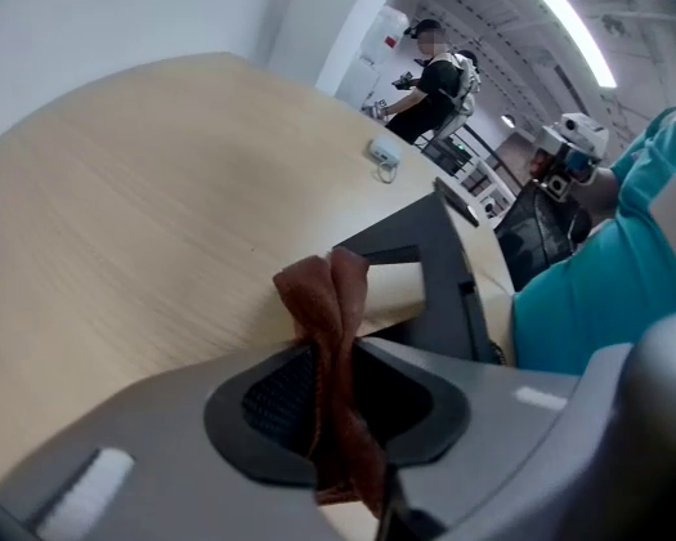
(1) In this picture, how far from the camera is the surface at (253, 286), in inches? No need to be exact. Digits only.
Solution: 5
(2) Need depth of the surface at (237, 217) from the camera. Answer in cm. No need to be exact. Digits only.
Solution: 15
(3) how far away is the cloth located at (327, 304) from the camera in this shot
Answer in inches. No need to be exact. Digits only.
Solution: 4
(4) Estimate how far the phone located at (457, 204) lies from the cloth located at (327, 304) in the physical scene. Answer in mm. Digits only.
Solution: 469
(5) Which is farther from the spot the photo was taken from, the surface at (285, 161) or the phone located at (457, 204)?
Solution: phone located at (457, 204)
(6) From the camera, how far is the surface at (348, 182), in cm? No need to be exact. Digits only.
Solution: 26
